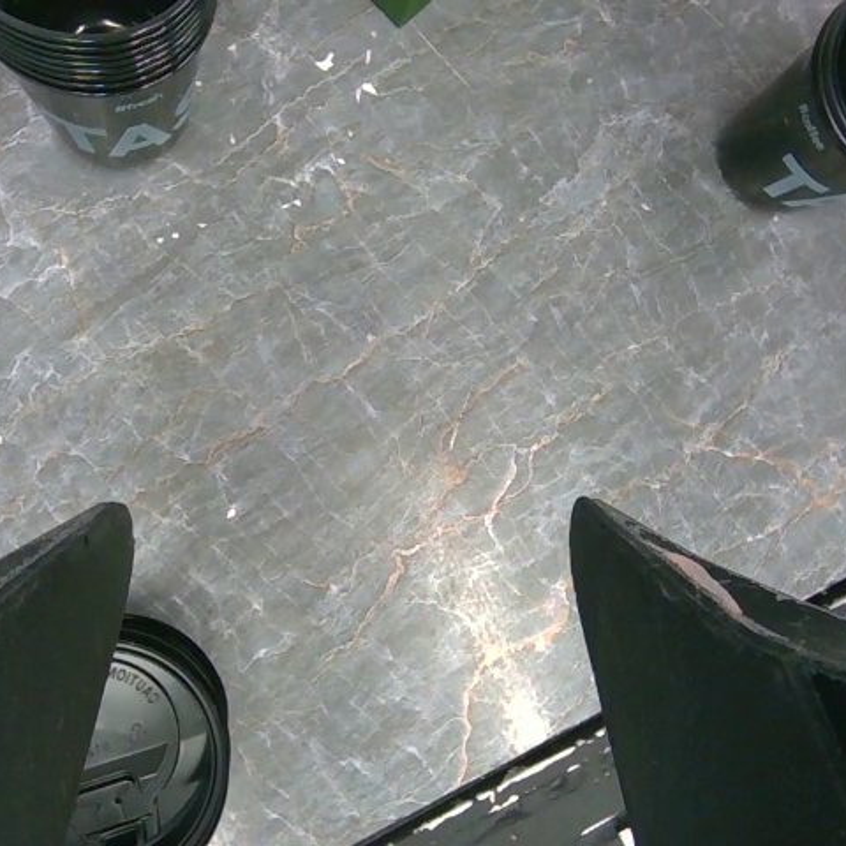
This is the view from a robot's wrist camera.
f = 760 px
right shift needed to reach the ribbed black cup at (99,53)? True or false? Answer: False.
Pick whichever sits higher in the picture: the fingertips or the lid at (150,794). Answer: The fingertips are higher in the picture.
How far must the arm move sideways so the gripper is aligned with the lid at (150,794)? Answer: 7.1 cm to the left or so.
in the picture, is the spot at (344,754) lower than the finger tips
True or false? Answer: True.
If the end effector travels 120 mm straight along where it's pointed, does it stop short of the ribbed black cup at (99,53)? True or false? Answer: True.
